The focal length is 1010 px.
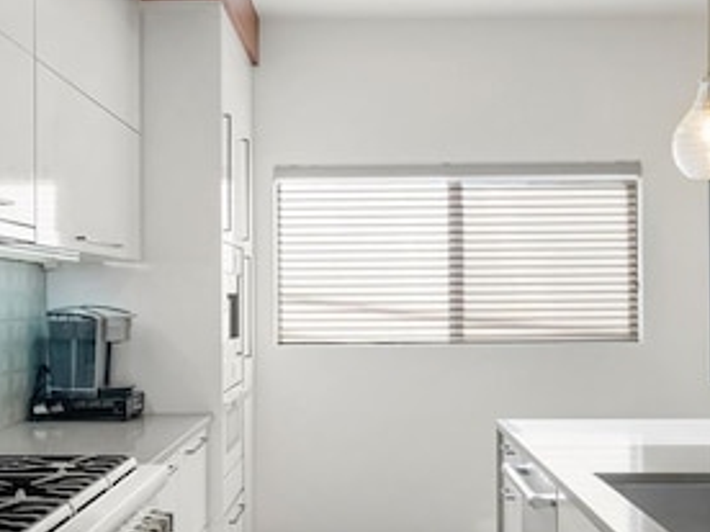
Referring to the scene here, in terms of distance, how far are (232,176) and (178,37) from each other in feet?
1.96

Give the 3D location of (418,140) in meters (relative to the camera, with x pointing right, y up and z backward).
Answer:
(0.30, 0.60, -4.83)

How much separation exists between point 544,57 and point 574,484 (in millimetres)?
3057

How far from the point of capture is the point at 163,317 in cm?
376

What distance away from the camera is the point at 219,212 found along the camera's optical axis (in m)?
3.78

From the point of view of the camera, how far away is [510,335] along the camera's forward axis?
15.8 feet

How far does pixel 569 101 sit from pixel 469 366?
135cm

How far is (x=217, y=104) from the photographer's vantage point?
378 cm

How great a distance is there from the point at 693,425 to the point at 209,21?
2235 mm

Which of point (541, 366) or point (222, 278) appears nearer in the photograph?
point (222, 278)

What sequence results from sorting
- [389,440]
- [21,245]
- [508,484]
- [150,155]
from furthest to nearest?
[389,440] > [150,155] > [508,484] > [21,245]

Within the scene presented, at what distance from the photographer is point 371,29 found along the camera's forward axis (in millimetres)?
4832

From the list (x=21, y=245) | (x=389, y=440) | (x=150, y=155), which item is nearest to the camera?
(x=21, y=245)

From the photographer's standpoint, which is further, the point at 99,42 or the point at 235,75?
the point at 235,75

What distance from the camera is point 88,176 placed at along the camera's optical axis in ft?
10.0

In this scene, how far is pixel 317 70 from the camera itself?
4.82 metres

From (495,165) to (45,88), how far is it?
263 centimetres

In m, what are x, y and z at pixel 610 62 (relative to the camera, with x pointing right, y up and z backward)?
(1.21, 0.96, -4.82)

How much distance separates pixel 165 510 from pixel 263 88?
8.40 ft

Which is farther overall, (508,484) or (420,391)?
(420,391)

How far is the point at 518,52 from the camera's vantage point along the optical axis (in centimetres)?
484

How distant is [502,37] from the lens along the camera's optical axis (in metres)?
4.84

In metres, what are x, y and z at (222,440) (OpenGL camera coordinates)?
(-0.50, -0.65, -3.74)
